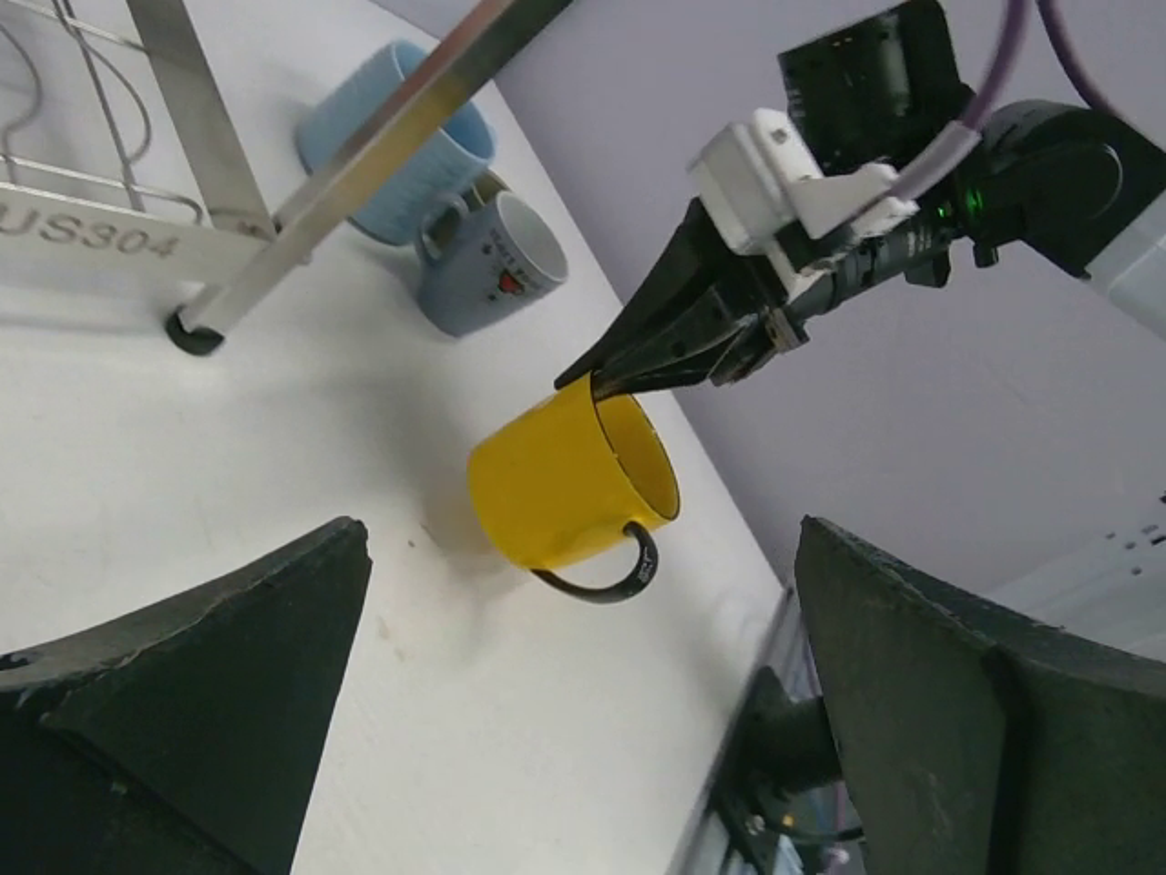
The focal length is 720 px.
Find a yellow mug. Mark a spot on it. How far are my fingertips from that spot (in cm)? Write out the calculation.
Where the fingertips would meet: pixel (584, 531), depth ~ 14.9 cm
Yellow mug: pixel (576, 478), depth ~ 34.4 cm
Forward = object depth - fingertip depth = 34.4 - 14.9 = 19.5 cm
Right of the fingertips ~ -0.4 cm
Down from the fingertips ~ -0.2 cm
Straight-line distance = sqrt(forward**2 + right**2 + down**2) = sqrt(19.5**2 + (-0.4)**2 + (-0.2)**2) = 19.5 cm
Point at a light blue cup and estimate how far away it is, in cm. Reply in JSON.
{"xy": [456, 155], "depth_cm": 43.7}
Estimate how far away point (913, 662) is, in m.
0.096
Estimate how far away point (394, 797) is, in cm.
28.6
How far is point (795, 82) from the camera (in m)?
0.323
